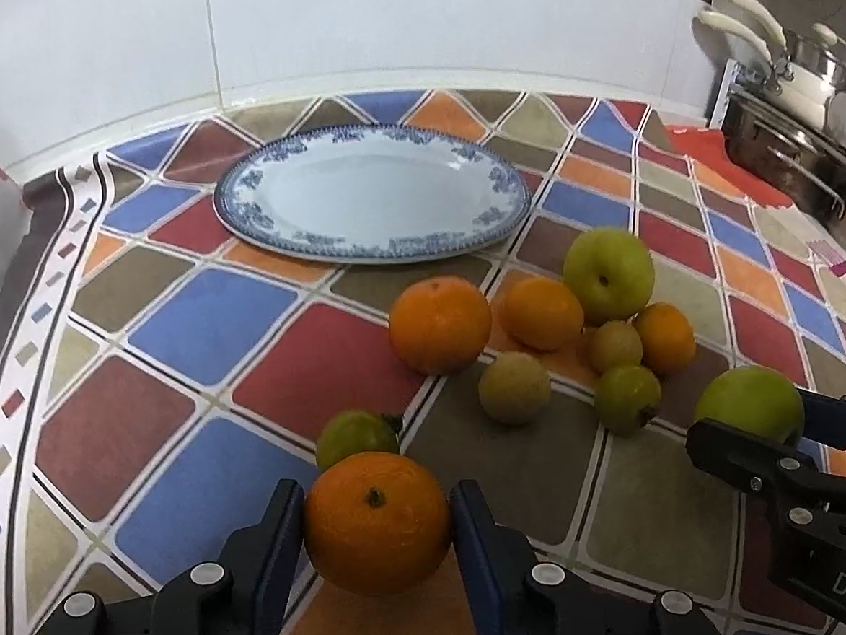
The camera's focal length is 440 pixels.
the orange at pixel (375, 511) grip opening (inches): 1.4
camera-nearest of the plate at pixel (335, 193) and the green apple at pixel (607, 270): green apple
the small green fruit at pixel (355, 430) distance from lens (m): 0.141
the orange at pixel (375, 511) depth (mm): 98
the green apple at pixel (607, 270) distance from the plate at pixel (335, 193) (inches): 7.4
